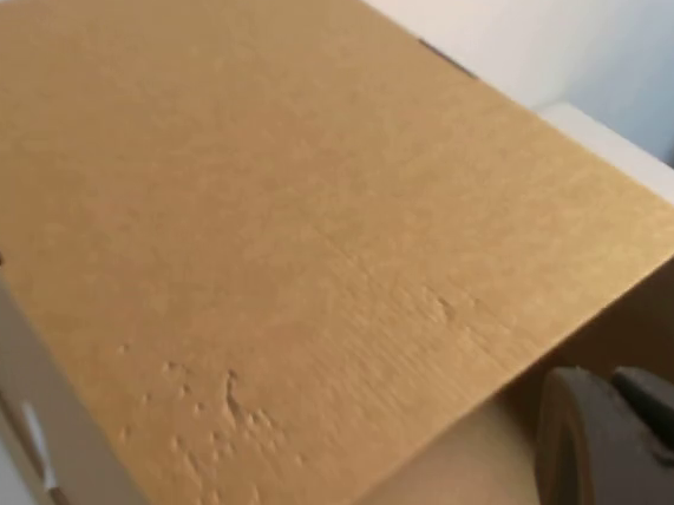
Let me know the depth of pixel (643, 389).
Depth: 4.2 in.

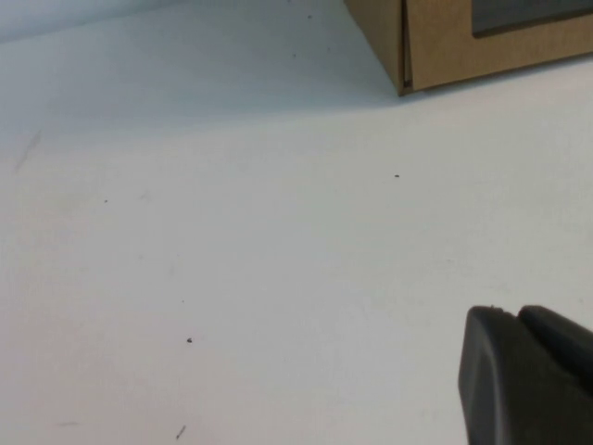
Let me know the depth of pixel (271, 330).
Depth: 11.5 in.

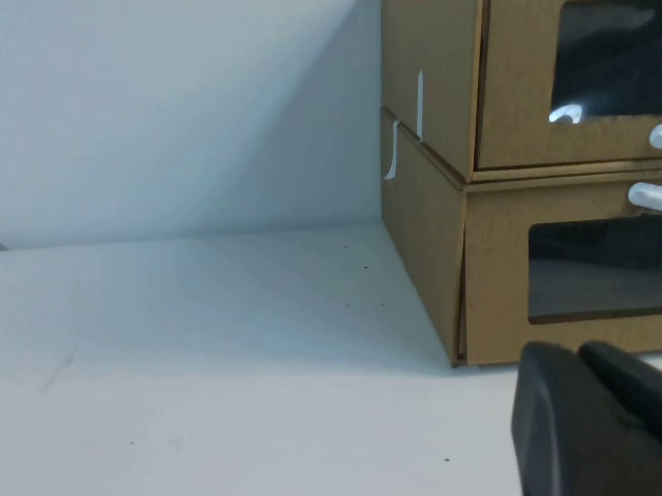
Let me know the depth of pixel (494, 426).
Depth: 16.3 in.

